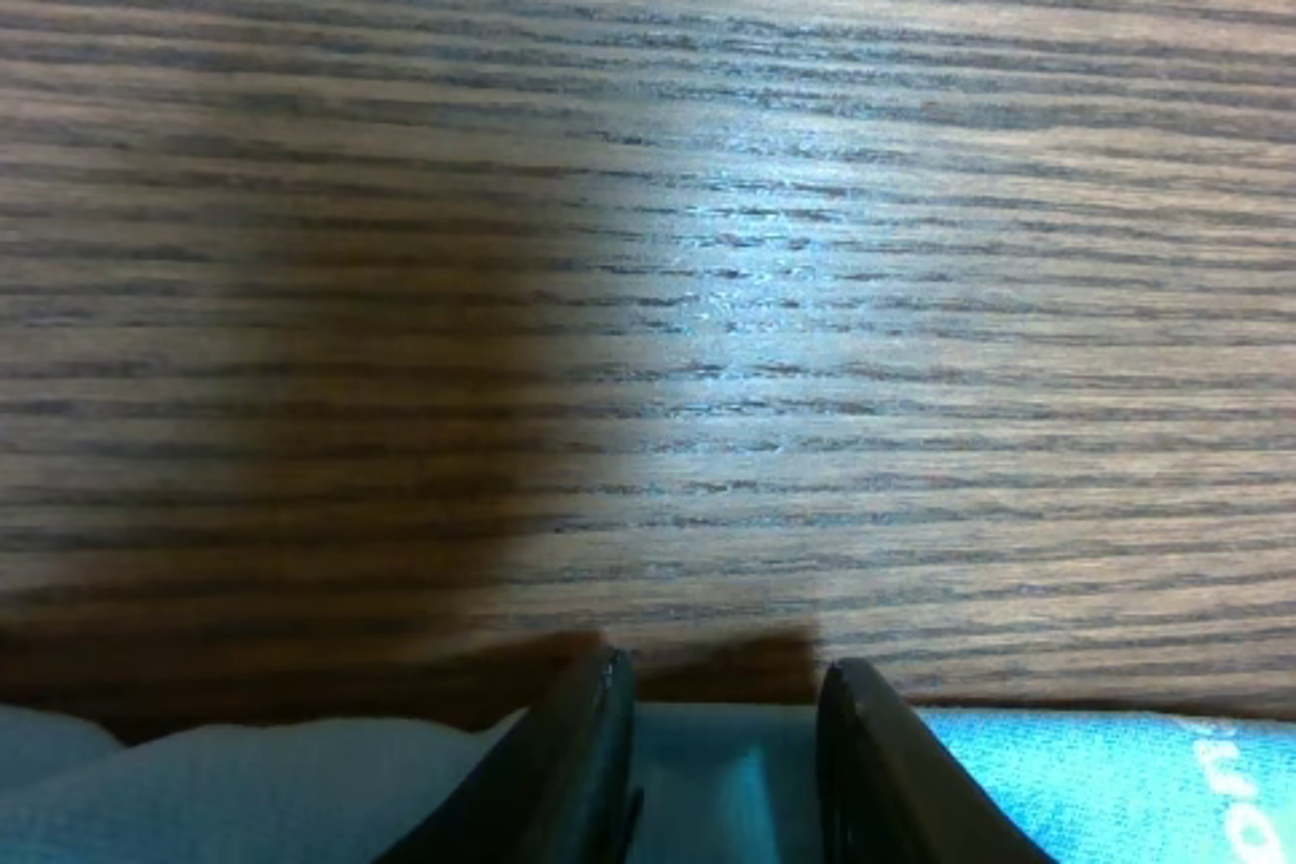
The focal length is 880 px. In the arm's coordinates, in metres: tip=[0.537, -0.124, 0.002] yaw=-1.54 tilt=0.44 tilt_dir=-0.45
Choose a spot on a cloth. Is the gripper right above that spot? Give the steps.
Cloth: pixel (4, 784)
Where the gripper would land: (710, 668)
Gap right in the picture ~ -0.068 m
Gap up in the picture ~ -0.003 m
Picture right, in the arm's axes = (cos(yaw), sin(yaw)) = (cos(-1.54), sin(-1.54)) = (0.031, -1.000)
Picture up, in the arm's axes = (-sin(yaw), cos(yaw)) = (1.000, 0.031)
Move = gap right * picture right + gap up * picture up = -0.068 * (0.031, -1.000) + (-0.003) * (1.000, 0.031) = (-0.005, 0.068) m
Goal = tip + move = (0.537, -0.124) + (-0.005, 0.068) = (0.532, -0.056) m
Distance to move = sqrt((-0.005)**2 + 0.068**2) = 0.068 m
Lined up (within 0.02 m)? 0.068 >= 0.02, so no
